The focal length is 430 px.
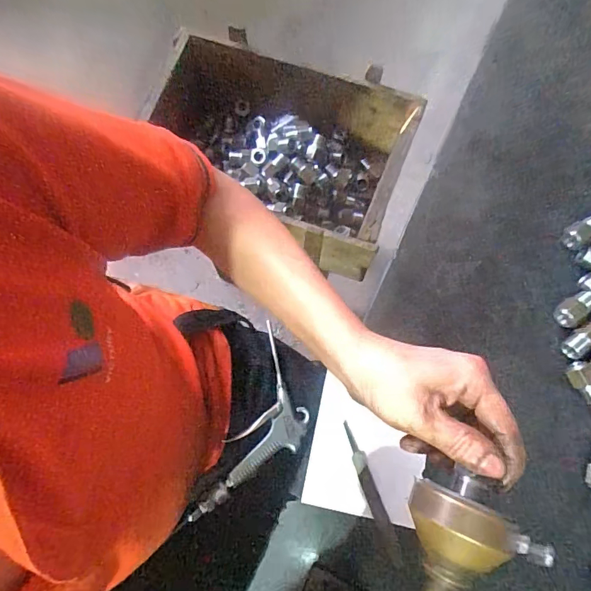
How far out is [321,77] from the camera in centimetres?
61.7

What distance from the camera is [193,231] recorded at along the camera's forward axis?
1.071 feet

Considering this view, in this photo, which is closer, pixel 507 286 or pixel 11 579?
pixel 11 579

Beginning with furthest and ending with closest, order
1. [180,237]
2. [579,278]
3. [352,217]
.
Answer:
[352,217]
[579,278]
[180,237]

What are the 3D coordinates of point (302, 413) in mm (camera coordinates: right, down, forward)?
(9, 154, 560)

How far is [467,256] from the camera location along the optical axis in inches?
18.39

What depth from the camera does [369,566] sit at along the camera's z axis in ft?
1.310

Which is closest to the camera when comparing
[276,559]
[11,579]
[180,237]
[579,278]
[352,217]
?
[11,579]

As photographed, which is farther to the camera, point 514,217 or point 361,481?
point 514,217

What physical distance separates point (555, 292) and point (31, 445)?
47.3cm

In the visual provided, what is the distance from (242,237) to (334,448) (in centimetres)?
23.1

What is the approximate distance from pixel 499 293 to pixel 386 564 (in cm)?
29.1

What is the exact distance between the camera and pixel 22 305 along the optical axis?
0.628 ft

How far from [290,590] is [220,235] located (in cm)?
32.7

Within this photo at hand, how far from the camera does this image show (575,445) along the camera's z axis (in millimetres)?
421

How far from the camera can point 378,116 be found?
25.43 inches

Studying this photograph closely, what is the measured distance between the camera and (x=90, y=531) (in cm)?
24.2

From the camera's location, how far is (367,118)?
0.655 metres

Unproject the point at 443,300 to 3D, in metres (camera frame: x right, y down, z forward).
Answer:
(0.160, 0.005, 0.463)

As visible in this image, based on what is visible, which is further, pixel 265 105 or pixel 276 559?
pixel 265 105

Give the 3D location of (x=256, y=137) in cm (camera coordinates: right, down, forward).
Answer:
(-6.0, -24.6, 66.8)

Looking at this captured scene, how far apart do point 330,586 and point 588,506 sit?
0.255m

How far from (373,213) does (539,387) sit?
274 mm
